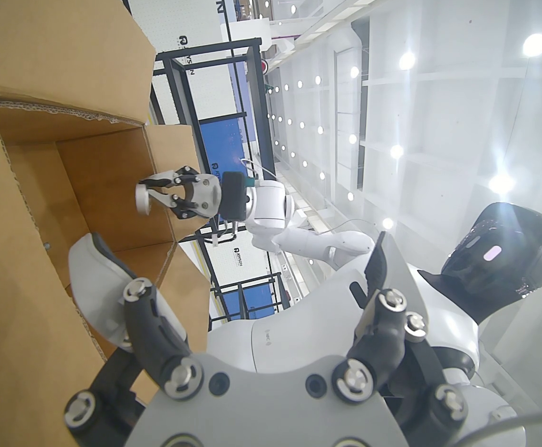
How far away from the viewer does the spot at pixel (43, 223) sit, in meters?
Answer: ~0.31m
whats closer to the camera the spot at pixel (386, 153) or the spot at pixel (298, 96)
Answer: the spot at pixel (386, 153)
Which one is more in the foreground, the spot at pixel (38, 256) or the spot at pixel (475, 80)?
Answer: the spot at pixel (38, 256)
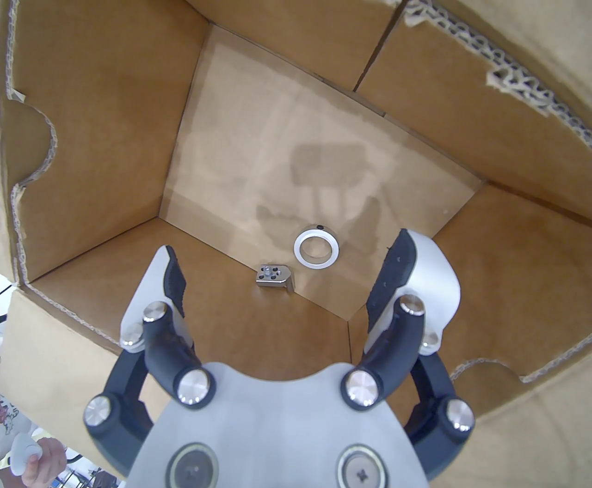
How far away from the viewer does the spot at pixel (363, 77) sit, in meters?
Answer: ~0.13m
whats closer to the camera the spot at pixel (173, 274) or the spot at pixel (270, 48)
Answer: the spot at pixel (173, 274)
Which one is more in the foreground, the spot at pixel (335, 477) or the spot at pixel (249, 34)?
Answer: the spot at pixel (335, 477)
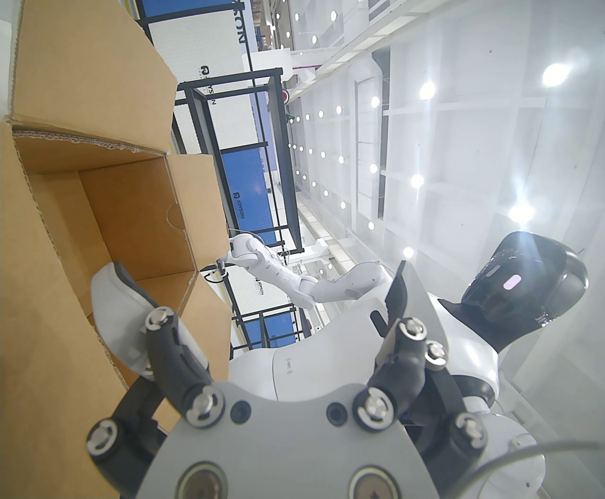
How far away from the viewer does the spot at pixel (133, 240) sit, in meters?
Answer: ~0.43m
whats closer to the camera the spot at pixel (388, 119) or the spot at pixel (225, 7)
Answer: the spot at pixel (225, 7)
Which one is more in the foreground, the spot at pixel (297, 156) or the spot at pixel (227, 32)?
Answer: the spot at pixel (227, 32)
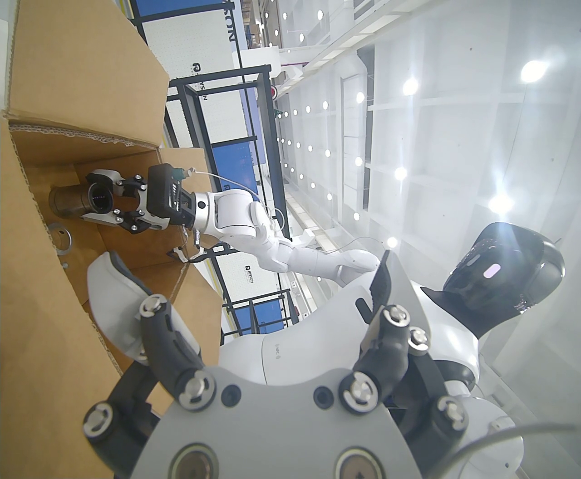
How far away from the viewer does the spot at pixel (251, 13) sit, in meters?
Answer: ~6.12m
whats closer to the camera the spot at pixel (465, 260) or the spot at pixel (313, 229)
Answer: the spot at pixel (465, 260)
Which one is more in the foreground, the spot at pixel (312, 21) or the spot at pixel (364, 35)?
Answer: the spot at pixel (364, 35)
